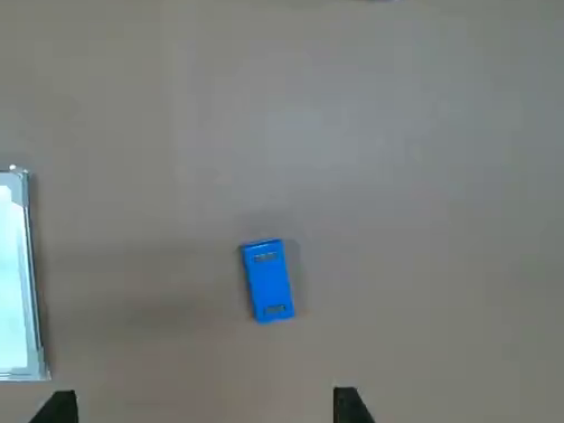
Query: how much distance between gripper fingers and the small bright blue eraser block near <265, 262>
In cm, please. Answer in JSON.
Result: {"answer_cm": 42.2}
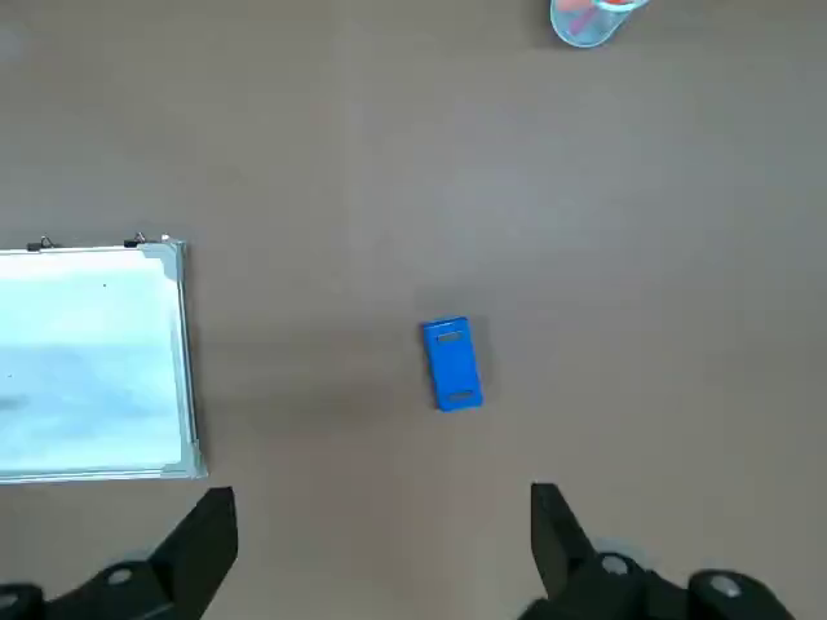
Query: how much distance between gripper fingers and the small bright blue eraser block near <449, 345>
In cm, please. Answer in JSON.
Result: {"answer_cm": 43.8}
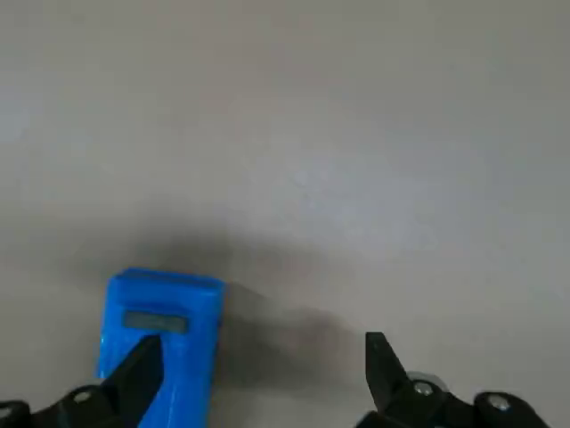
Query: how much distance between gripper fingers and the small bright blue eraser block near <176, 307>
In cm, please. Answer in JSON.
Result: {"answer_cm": 4.5}
